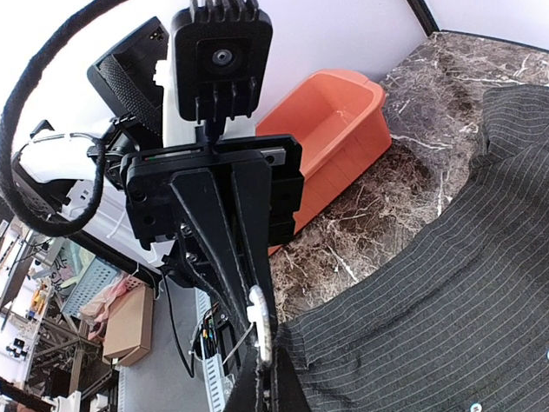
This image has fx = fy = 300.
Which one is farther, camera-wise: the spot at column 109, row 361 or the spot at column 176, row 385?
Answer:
the spot at column 109, row 361
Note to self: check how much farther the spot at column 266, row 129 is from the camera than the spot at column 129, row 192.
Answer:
49.9 centimetres
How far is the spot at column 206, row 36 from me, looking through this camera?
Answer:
9.3 centimetres
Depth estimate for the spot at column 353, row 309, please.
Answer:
35.6 centimetres
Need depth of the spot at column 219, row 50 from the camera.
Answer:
10.0 centimetres
